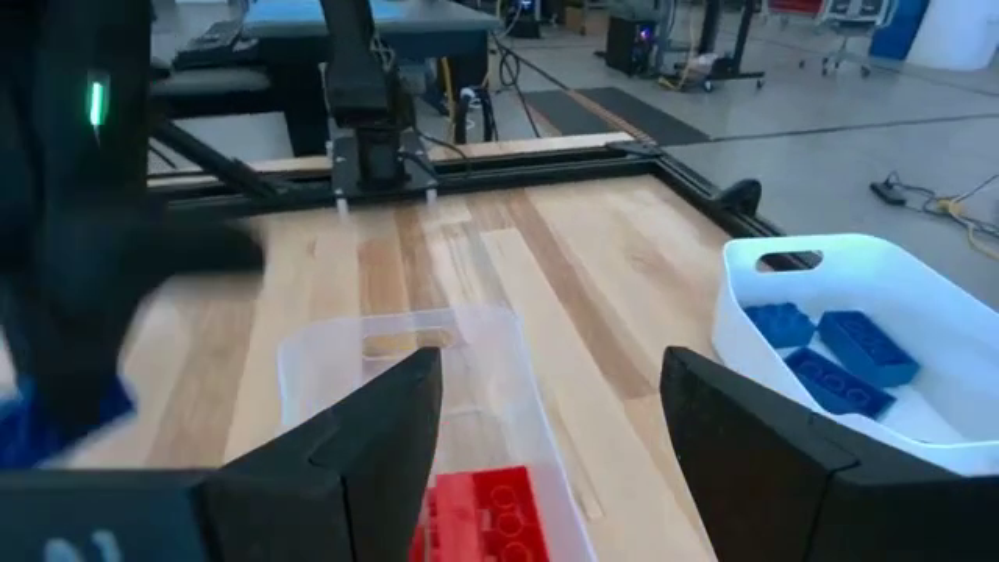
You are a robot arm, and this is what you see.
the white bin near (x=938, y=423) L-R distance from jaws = Right: 28.1 cm.
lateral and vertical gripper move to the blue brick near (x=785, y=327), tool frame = Right: 20.7 cm / down: 11.5 cm.
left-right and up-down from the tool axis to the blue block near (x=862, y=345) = Right: 24.8 cm / down: 11.6 cm.
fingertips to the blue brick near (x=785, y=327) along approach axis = 25.8 cm.
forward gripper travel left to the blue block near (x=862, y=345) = 22.9 cm.
